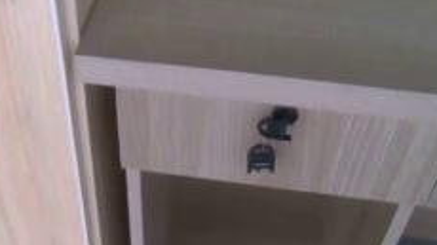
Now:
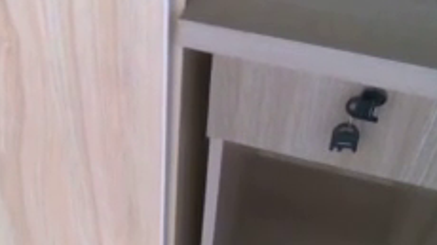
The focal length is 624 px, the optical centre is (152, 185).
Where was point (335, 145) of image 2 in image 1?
[252, 166]
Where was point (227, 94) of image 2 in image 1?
[136, 124]
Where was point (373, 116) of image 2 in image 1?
[286, 135]
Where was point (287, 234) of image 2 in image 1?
[223, 243]
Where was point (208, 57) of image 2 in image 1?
[111, 91]
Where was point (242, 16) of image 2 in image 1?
[140, 44]
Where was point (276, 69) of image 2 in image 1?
[182, 96]
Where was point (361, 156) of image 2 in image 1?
[280, 174]
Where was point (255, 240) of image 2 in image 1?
out of view
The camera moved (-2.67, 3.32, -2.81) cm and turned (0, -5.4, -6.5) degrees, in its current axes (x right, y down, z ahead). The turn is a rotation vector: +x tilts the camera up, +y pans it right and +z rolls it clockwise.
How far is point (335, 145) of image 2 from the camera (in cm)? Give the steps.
Same point in image 1: (252, 166)
Lens distortion: small
With the camera's turn undone = (252, 166) rotated by (0, 5.4, 6.5) degrees = (315, 181)
Shift in y = 181 - 145 = 36 px
Pixels from centre = 181 - 185 = -4 px
Depth = (focal length * move down - pixels from centre * move ahead) / shift = (624 * 3.32 - (-4) * (-2.81)) / 36 = (2071.68 - 11.24) / 36 = 2060.44 / 36 = 57.2 cm
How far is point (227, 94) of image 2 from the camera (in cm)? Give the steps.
Same point in image 1: (136, 124)
Lens distortion: small
With the camera's turn undone = (136, 124) rotated by (0, 5.4, 6.5) degrees = (202, 126)
Shift in y = 126 - 94 = 32 px
Pixels from centre = 126 - 185 = -59 px
Depth = (focal length * move down - pixels from centre * move ahead) / shift = (624 * 3.32 - (-59) * (-2.81)) / 32 = (2071.68 - 165.79) / 32 = 1905.89 / 32 = 59.6 cm
